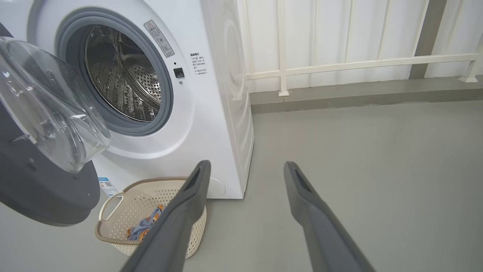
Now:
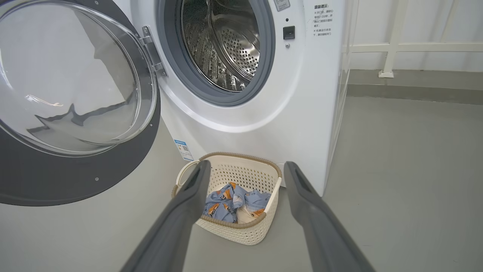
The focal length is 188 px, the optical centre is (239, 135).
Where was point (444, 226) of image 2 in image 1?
[328, 198]
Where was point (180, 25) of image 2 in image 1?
[87, 68]
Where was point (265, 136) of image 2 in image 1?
[181, 157]
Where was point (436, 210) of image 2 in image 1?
[322, 189]
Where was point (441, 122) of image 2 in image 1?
[324, 123]
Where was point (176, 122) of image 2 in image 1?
[94, 159]
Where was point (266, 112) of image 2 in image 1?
[178, 135]
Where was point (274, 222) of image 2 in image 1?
[205, 233]
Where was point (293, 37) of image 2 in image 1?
[183, 76]
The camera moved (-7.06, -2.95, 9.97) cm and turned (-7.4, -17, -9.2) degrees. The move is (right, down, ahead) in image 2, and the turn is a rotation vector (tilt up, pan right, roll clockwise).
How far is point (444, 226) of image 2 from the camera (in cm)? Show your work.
In image 1: (328, 198)
Lens distortion: too large to triangulate
Depth ≈ 41.6 cm
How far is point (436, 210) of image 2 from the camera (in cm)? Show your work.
In image 1: (322, 189)
Lens distortion: too large to triangulate
Depth ≈ 44.9 cm
